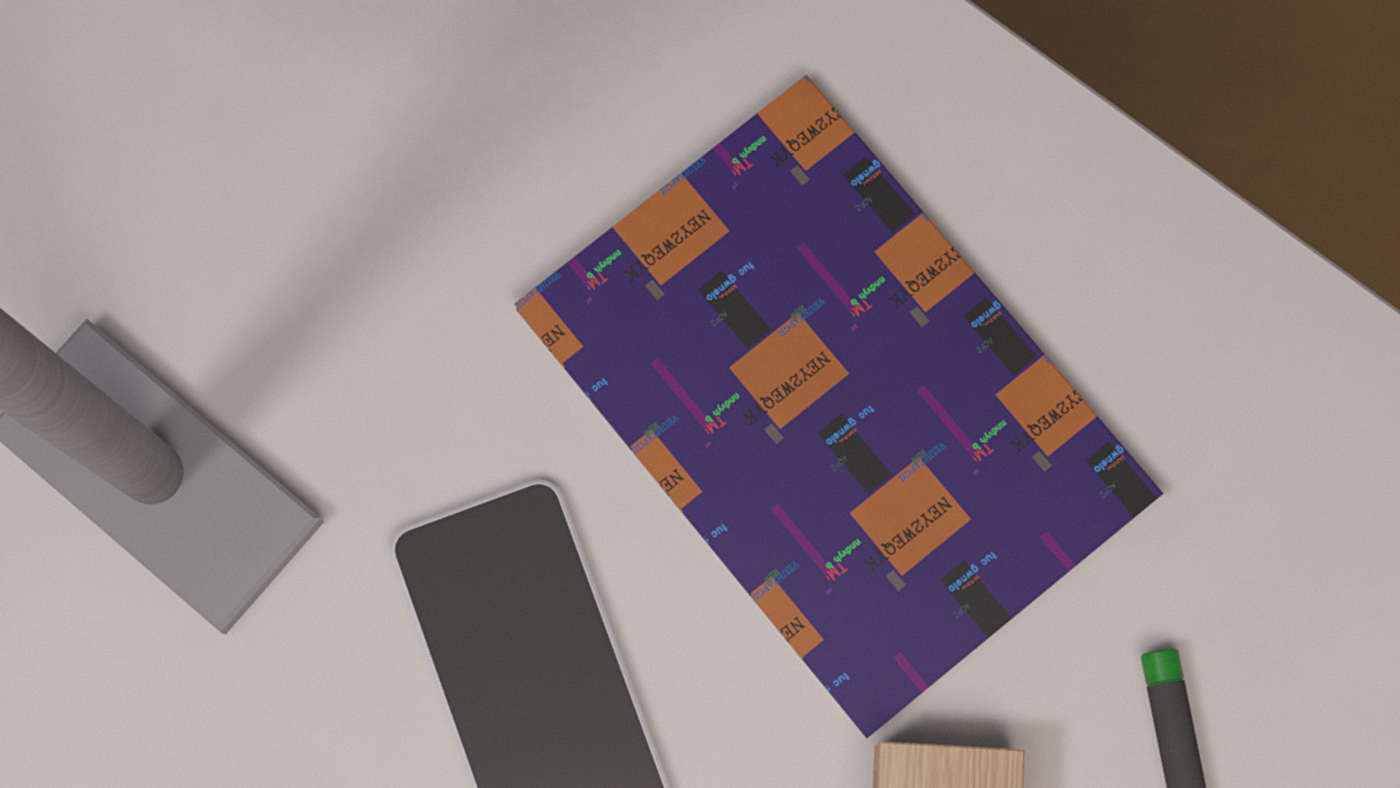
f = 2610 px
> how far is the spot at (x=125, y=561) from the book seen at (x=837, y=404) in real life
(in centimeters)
29.3 centimetres.
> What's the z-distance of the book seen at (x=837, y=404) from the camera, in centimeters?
104.9 centimetres.
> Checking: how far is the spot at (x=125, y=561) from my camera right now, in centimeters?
104.9 centimetres.
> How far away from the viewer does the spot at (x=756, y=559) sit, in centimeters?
103.8 centimetres.
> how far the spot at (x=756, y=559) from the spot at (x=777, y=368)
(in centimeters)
7.8 centimetres.
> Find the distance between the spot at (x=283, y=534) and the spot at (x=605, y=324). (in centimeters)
15.4 centimetres.
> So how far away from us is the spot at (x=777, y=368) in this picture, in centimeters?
105.2 centimetres.
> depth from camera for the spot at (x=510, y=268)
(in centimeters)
107.1 centimetres.
